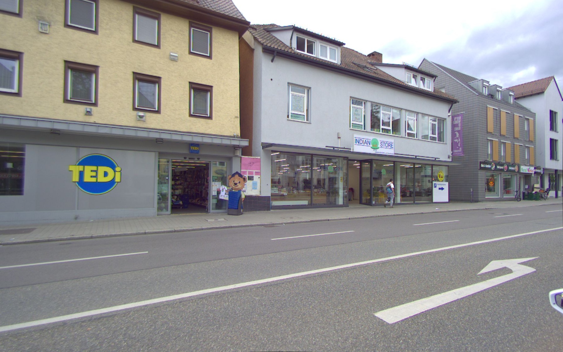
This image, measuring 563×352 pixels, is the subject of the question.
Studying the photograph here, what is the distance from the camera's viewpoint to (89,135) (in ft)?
35.9

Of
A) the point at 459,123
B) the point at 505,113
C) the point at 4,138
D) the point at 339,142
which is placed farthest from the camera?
the point at 505,113

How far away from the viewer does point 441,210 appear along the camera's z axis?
627 inches

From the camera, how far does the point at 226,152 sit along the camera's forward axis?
45.0 ft

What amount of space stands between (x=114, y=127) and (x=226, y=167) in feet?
16.4

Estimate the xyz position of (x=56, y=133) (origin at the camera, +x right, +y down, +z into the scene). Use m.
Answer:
(-8.21, -1.55, 10.42)

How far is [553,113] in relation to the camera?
3451 centimetres

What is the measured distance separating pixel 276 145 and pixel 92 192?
796 centimetres

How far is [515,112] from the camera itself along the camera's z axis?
29068 mm

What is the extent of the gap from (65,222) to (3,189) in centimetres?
251

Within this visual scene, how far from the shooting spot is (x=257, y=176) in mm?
14564

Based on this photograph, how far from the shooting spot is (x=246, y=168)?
1425 centimetres

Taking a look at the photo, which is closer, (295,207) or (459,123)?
(295,207)

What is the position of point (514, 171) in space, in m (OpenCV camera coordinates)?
(23.09, -0.65, 28.83)

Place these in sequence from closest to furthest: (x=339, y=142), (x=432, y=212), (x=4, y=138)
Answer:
(x=4, y=138), (x=432, y=212), (x=339, y=142)

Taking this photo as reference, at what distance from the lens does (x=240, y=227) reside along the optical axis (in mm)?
9652

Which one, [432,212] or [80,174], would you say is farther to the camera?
[432,212]

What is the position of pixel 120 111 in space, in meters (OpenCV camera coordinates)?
(-6.53, -2.56, 11.53)

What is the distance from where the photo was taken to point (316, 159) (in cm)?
2340

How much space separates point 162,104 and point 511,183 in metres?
32.7

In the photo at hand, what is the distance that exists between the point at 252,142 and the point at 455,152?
1687 cm

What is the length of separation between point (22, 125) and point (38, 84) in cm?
163

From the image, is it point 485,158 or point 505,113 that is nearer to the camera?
point 485,158
